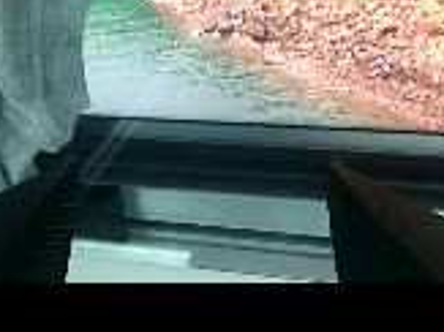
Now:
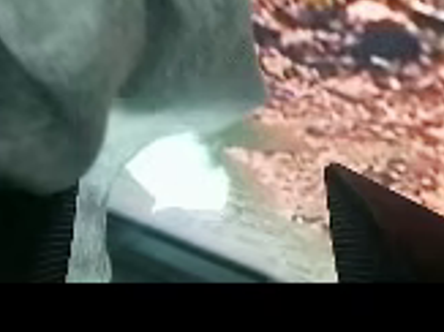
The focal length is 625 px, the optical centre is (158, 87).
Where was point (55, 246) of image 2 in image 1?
on the gripper
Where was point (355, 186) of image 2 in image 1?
on the gripper
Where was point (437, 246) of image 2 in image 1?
on the gripper
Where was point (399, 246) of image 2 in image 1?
on the gripper
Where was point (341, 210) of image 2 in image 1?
on the gripper
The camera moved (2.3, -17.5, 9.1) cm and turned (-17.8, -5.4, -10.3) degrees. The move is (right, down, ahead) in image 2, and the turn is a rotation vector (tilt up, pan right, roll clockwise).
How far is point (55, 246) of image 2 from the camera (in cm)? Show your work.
Match in image 1: it moves with the camera, so can't triangulate
Depth ≈ 14.9 cm
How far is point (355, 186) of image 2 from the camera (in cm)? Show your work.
Match in image 1: it moves with the camera, so can't triangulate
Depth ≈ 15.1 cm
